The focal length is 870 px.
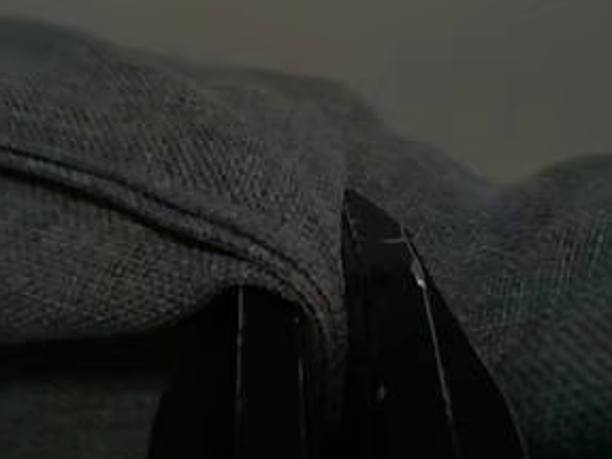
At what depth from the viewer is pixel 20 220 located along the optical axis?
0.088 m

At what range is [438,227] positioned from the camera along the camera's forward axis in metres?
0.111

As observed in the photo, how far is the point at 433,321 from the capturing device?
81 mm

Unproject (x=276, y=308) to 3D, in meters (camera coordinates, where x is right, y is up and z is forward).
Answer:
(-0.003, -0.007, 0.082)

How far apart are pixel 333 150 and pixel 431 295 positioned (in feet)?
0.089

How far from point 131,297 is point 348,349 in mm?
22

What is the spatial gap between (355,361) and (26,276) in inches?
1.33

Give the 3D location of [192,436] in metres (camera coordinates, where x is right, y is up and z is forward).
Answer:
(-0.009, -0.017, 0.074)

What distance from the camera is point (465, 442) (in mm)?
71

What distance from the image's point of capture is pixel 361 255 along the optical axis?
0.087 metres

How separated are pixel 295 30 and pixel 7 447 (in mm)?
268

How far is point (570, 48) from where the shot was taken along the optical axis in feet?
1.138

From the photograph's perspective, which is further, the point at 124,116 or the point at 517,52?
the point at 517,52

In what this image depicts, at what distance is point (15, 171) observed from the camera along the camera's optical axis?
8.9 centimetres

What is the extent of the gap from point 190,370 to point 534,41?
0.300 metres

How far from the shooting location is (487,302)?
3.82 inches

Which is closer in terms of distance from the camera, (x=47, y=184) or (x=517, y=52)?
(x=47, y=184)

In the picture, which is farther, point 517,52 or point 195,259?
point 517,52

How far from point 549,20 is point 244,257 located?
0.291m

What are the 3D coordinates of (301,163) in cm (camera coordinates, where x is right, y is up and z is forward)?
(0.0, 0.7, 9.4)

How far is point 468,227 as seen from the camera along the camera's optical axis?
112 millimetres
